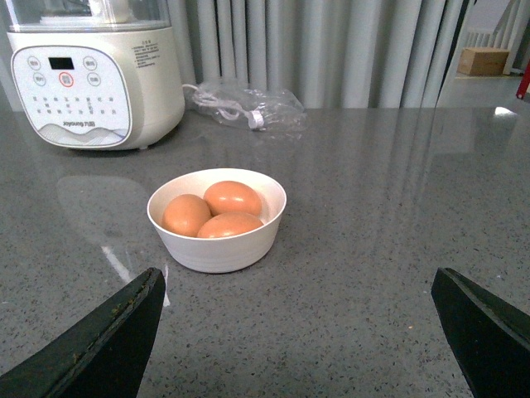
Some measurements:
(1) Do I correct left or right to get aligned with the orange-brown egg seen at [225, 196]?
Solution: Left, I think.
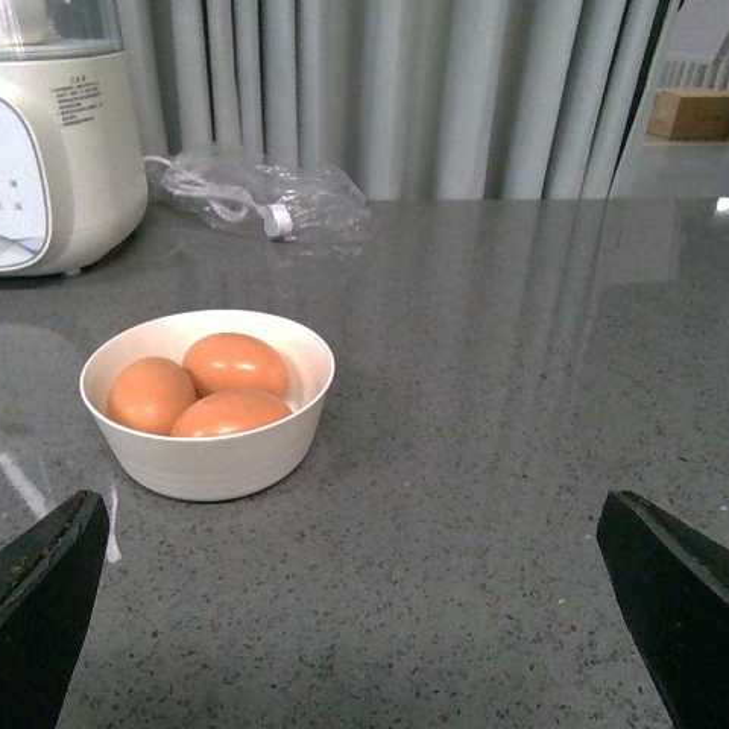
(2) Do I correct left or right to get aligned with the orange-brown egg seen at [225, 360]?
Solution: Left, I think.
